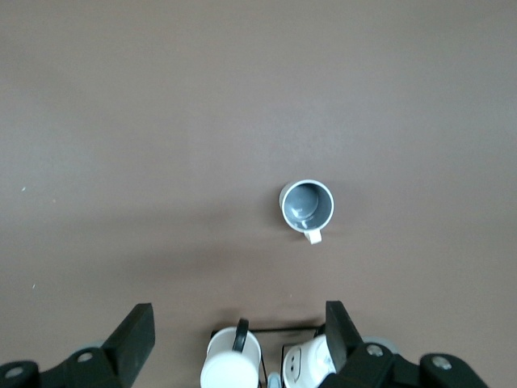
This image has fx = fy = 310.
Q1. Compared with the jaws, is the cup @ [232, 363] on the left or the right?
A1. left

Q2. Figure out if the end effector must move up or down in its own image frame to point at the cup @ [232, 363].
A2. down

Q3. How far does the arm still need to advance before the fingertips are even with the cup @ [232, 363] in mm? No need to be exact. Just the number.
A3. 267

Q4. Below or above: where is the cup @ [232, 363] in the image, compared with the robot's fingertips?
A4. below

